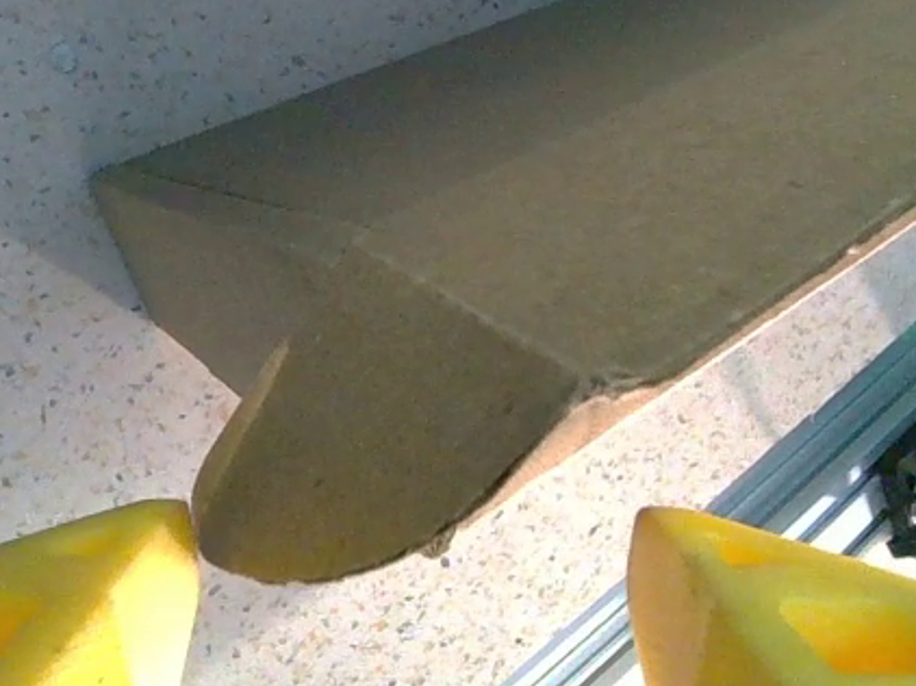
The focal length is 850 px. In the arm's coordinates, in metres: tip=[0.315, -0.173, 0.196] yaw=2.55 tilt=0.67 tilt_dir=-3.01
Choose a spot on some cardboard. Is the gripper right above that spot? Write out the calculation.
Cardboard: at (502, 229)
Where the gripper would land: (386, 532)
Gap right in the picture: about 0.023 m
Gap up in the picture: about 0.034 m
Picture right, in the arm's axes = (cos(yaw), sin(yaw)) = (cos(2.55), sin(2.55)) = (-0.830, 0.558)
Picture up, in the arm's axes = (-sin(yaw), cos(yaw)) = (-0.558, -0.830)
Move = gap right * picture right + gap up * picture up = 0.023 * (-0.830, 0.558) + 0.034 * (-0.558, -0.830) = (-0.038, -0.015) m
New position = tip + move = (0.315, -0.173) + (-0.038, -0.015) = (0.277, -0.188) m
Distance to move = sqrt((-0.038)^2 + (-0.015)^2) = 0.041 m
Lined up (within 0.02 m)? 0.041 >= 0.02, so no
